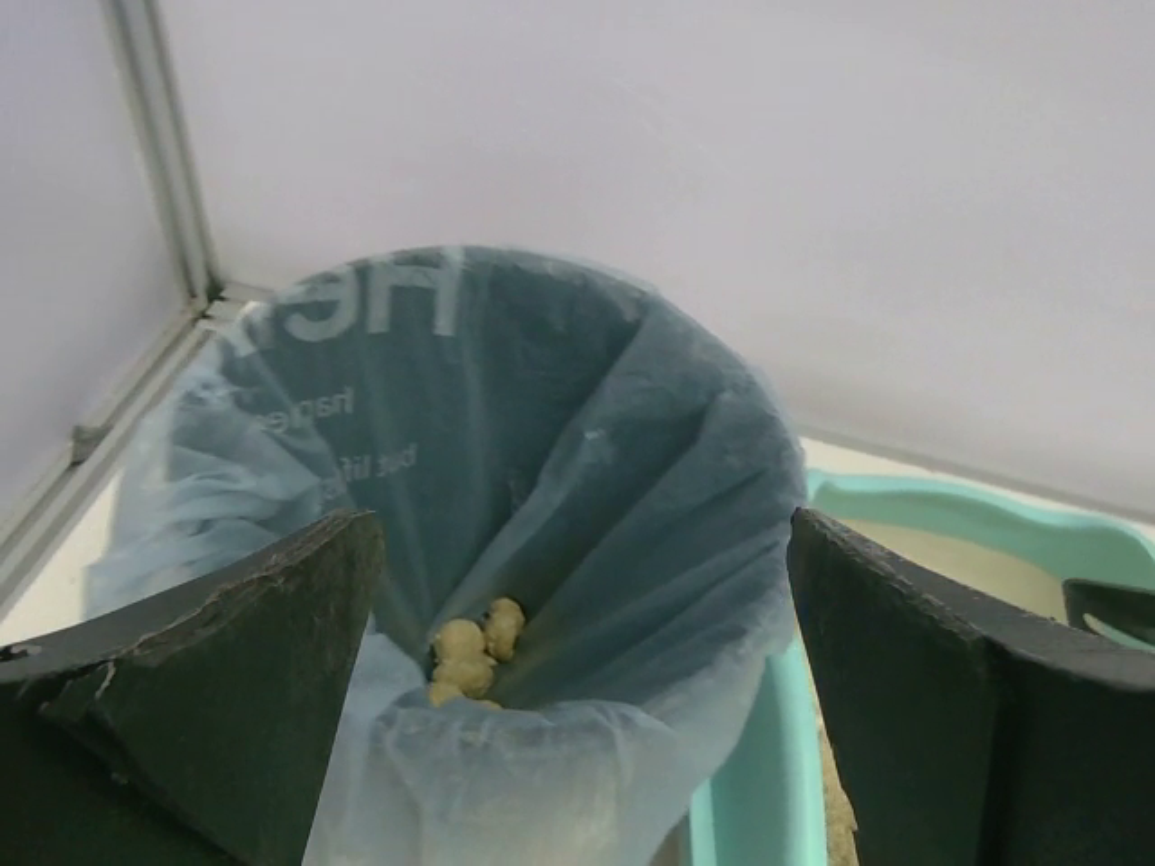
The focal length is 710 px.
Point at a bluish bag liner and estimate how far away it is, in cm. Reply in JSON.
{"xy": [560, 450], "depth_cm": 38.7}
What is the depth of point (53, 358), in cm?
54.7
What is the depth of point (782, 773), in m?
0.34
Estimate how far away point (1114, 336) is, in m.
0.61
